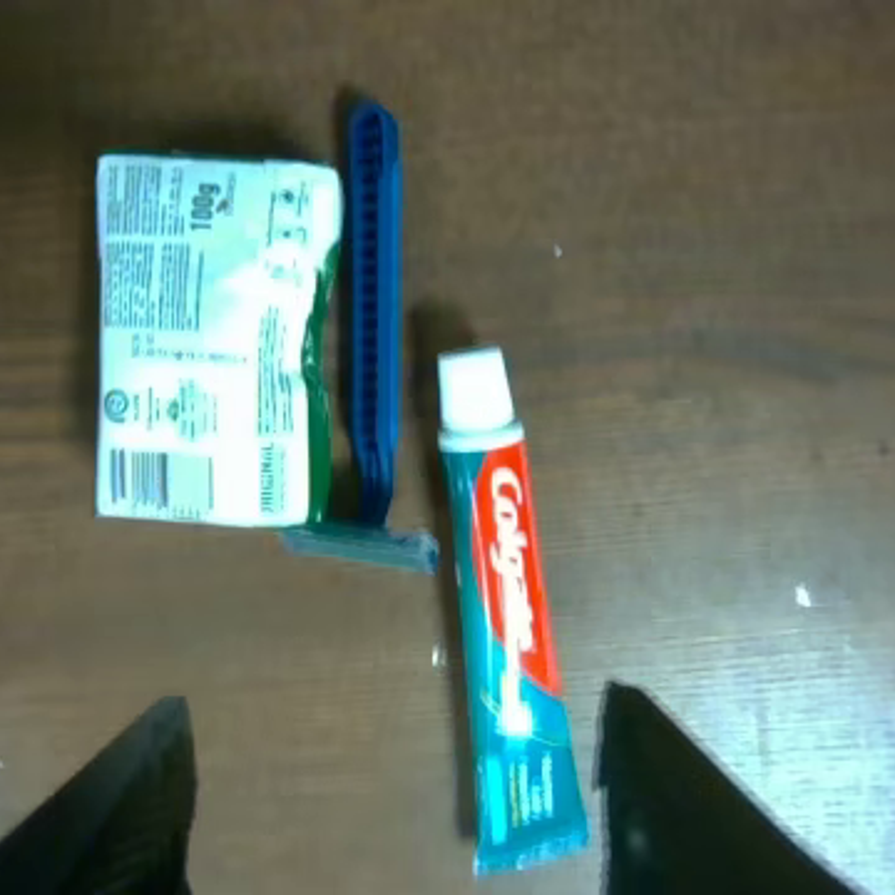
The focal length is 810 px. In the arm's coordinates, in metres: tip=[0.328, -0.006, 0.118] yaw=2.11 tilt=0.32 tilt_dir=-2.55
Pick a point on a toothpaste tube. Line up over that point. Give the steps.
Toothpaste tube: pixel (530, 796)
Going straight down, the gripper lands at: (375, 539)
Offset right in the picture ≈ 0.042 m
Offset up in the picture ≈ -0.072 m
Picture right, in the arm's axes = (cos(yaw), sin(yaw)) = (cos(2.11), sin(2.11)) = (-0.513, 0.858)
Picture up, in the arm's axes = (-sin(yaw), cos(yaw)) = (-0.858, -0.513)
Move = offset right × picture right + offset up × picture up = 0.042 × (-0.513, 0.858) + (-0.072) × (-0.858, -0.513) = (0.040, 0.073) m
Goal = tip + move = (0.328, -0.006) + (0.040, 0.073) = (0.368, 0.067) m
Length of the move = √(0.040² + 0.073²) = 0.083 m
Lined up before moving (within 0.02 m)? 0.083 ≥ 0.02, so no
